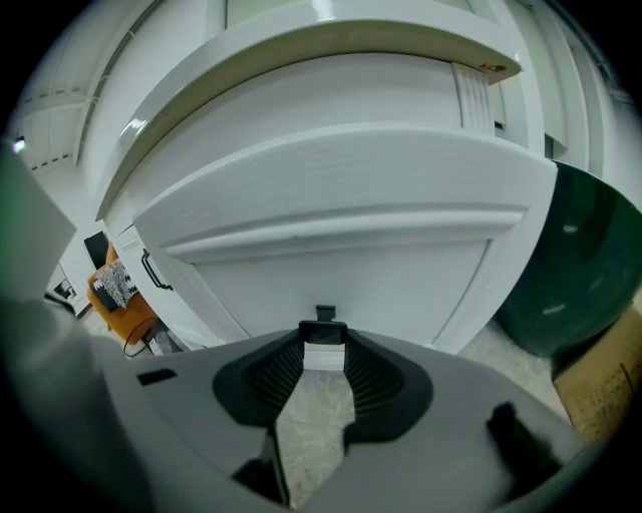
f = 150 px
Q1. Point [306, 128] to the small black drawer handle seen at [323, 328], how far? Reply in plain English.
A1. As the crow flies, point [306, 128] to the small black drawer handle seen at [323, 328] is 17.3 centimetres.

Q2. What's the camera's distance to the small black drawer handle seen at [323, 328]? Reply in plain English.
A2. From the lens, the small black drawer handle seen at [323, 328] is about 10.4 centimetres away.

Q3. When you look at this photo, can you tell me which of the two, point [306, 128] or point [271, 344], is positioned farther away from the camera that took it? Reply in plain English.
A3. Out of point [306, 128] and point [271, 344], the one further from the camera is point [306, 128].

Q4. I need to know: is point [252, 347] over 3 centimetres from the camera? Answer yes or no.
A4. yes

